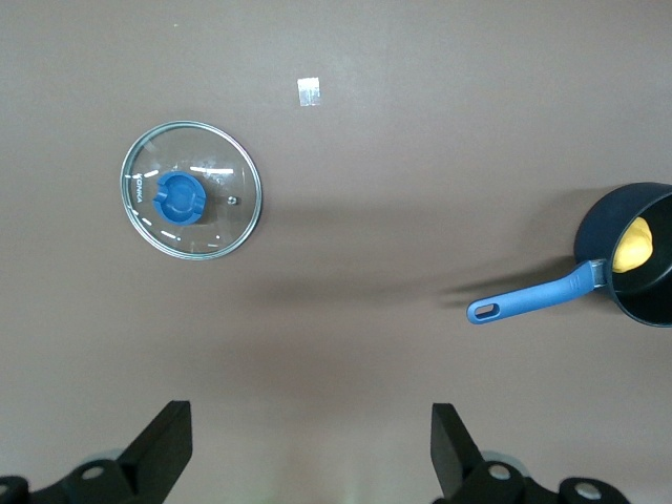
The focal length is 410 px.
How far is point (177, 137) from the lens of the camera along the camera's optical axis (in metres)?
0.480

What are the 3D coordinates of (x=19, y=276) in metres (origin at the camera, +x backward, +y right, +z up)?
(-0.529, -0.420, -0.026)

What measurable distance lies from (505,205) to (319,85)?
0.275 meters

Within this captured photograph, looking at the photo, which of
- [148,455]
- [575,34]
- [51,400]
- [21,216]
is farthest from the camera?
[51,400]

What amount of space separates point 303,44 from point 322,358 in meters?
0.403

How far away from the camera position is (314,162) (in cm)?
49.7

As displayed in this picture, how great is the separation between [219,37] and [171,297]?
1.074ft

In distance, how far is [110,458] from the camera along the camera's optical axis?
0.613 meters

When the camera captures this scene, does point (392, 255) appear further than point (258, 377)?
No

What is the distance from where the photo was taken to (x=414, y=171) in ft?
1.652

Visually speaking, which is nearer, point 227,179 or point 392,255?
point 227,179

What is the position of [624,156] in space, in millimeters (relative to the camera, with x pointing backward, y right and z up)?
(-505, 357, 125)

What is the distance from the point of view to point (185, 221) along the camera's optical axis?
1.534 feet

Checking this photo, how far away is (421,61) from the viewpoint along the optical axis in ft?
1.530

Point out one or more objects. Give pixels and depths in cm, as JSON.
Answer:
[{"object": "pot", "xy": [643, 305], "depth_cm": 52.9}, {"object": "lid", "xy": [191, 189], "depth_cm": 45.1}, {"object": "potato", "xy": [635, 247], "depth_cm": 49.9}]

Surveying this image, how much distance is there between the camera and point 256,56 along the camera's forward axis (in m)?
0.460

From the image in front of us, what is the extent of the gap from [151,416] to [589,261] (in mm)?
627

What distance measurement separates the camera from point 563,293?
1.478ft
